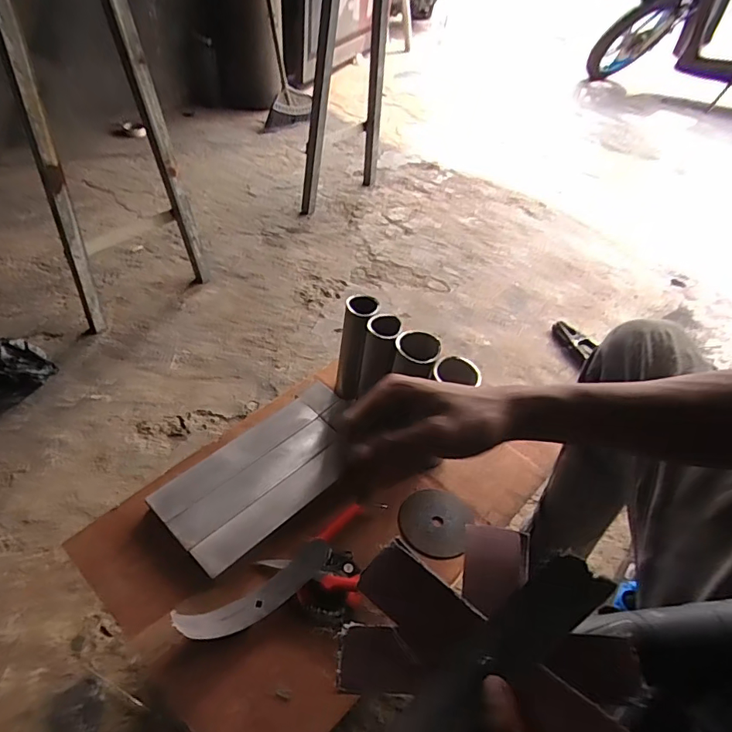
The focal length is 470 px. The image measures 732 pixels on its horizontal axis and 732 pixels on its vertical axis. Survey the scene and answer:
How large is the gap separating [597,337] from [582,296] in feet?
0.74

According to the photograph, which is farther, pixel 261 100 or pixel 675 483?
pixel 261 100

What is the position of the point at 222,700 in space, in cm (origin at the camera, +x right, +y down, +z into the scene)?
(-15.4, 35.9, 45.0)

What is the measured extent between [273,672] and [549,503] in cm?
47.2

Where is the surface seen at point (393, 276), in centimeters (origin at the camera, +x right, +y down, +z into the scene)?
(8.0, -27.8, 159.9)

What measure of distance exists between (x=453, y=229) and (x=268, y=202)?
0.70 m

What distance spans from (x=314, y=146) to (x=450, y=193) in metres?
0.64

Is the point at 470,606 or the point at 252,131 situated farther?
the point at 252,131

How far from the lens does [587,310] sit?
5.229 feet

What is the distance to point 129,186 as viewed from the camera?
1.83 meters

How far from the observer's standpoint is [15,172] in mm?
1823

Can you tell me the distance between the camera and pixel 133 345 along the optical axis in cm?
119.8

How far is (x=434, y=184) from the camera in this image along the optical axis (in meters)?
2.13

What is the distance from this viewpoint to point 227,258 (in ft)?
5.05

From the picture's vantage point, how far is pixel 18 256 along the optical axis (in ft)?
4.72

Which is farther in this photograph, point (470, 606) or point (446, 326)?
point (446, 326)

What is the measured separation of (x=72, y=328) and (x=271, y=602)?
1063mm

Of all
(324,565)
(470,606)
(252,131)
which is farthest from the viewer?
(252,131)

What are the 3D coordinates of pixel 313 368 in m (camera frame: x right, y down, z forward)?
(-0.142, 0.014, 1.237)

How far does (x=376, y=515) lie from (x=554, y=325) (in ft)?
3.48

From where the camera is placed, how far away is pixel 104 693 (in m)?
0.65

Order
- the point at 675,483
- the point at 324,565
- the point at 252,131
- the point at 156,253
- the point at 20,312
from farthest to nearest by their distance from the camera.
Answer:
1. the point at 252,131
2. the point at 156,253
3. the point at 20,312
4. the point at 324,565
5. the point at 675,483

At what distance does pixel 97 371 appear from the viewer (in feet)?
3.70
